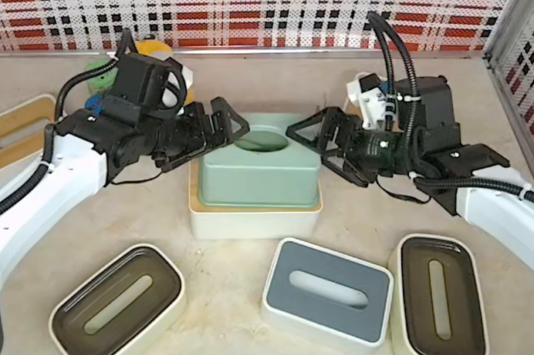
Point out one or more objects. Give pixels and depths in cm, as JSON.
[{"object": "white box grey lid", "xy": [312, 294], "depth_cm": 87.4}]
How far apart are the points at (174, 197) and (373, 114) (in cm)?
40.3
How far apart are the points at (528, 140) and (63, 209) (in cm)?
98.7
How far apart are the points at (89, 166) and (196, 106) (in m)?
0.201
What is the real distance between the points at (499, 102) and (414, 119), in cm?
59.2
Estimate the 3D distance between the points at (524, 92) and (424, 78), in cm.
60.1
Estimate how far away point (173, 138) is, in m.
0.731
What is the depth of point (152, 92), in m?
0.678
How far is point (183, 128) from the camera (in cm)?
74.7
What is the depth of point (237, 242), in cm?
96.2
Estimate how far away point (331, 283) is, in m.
0.863
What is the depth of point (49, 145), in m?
0.573
